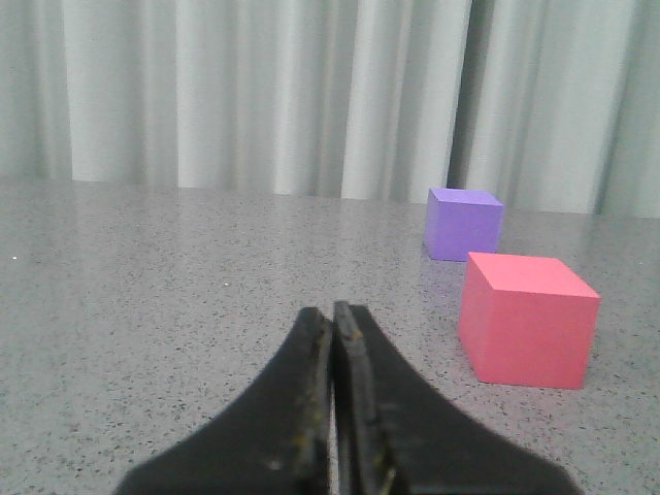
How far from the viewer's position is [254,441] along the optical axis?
2.54 inches

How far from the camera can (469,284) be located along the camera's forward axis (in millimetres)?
330

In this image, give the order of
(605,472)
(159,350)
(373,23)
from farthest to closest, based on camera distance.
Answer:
1. (373,23)
2. (159,350)
3. (605,472)

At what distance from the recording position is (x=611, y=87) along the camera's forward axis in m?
0.669

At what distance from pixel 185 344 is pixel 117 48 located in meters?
0.513

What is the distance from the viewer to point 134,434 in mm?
239

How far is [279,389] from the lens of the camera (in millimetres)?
81

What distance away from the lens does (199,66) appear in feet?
2.196

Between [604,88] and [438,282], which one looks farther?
[604,88]

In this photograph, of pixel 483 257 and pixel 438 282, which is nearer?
pixel 483 257

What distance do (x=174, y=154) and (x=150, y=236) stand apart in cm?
25.0

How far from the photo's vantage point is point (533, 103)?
2.350 ft

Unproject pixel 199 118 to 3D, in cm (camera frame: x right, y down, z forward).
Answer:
(-17.8, -14.4, 68.8)

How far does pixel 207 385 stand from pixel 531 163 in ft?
1.998

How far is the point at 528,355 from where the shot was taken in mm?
292

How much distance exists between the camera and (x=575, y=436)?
0.258 meters

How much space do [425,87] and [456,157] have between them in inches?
4.41

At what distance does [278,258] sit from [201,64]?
0.339 meters

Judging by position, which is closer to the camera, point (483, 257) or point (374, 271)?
point (483, 257)

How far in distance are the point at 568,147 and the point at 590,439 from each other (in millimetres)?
541

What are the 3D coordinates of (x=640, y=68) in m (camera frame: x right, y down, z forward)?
(0.427, -0.215, 0.703)

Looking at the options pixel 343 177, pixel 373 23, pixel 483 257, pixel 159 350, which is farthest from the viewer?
pixel 343 177

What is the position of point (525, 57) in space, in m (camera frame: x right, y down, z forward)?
(0.263, -0.226, 0.689)
